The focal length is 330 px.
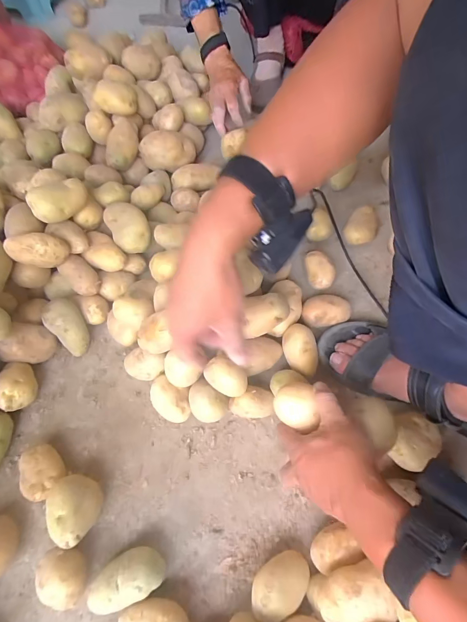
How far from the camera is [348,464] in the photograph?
0.290 metres

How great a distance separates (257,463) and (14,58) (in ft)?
3.460

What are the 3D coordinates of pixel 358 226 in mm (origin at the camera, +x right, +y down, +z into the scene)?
(225, -152, 594)

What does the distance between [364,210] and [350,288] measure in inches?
6.26

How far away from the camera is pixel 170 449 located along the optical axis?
46.0 centimetres

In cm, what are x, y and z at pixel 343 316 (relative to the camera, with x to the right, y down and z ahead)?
(17.2, 0.8, 51.7)

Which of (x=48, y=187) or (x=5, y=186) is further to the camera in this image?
(x=5, y=186)

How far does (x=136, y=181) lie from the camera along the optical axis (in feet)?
2.316

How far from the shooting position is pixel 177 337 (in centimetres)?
31.8

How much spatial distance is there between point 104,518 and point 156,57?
0.916m

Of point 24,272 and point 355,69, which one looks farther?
point 24,272

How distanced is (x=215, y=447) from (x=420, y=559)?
0.285 meters

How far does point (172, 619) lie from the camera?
343 mm

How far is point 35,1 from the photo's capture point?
1.150 meters

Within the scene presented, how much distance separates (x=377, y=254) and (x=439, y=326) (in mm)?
391

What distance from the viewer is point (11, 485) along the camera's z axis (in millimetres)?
446

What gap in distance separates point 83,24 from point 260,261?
1312 millimetres

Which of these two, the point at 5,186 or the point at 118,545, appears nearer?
the point at 118,545

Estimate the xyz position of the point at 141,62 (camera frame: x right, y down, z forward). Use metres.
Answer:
(-0.206, -0.558, 0.741)

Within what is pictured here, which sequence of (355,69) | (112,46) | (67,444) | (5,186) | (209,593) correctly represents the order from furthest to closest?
(112,46) > (5,186) > (67,444) > (209,593) > (355,69)

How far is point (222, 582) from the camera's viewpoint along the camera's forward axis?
0.384 m

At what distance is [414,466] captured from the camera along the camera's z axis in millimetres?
402

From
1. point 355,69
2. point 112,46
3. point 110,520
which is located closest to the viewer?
point 355,69
